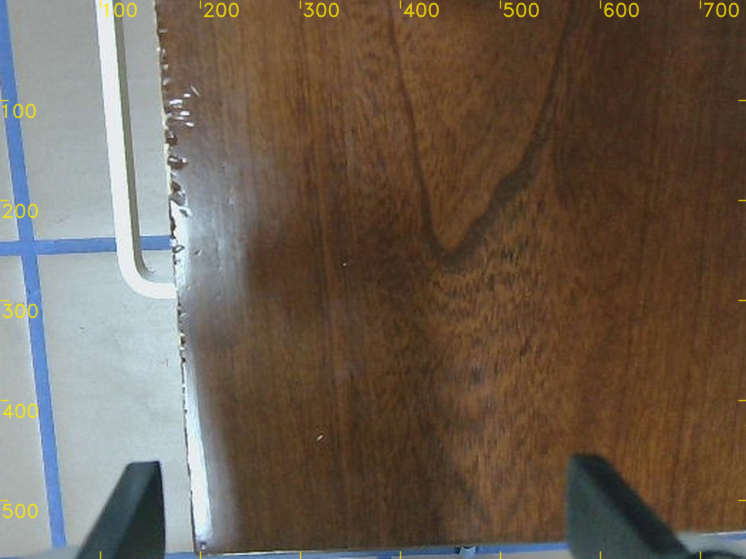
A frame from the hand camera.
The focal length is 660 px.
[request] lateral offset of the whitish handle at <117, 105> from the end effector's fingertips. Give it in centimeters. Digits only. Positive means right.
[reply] -9
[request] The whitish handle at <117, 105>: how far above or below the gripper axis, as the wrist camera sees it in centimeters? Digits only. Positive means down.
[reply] -10
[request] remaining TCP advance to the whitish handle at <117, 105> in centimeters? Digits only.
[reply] 13
